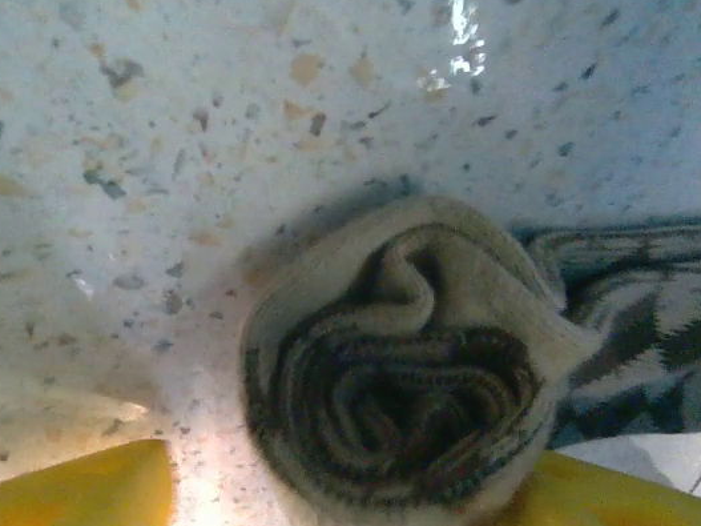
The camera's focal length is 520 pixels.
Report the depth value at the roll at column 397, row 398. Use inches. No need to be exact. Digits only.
3
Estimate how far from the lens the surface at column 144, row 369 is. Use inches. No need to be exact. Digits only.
3
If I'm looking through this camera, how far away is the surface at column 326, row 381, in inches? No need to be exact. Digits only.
3
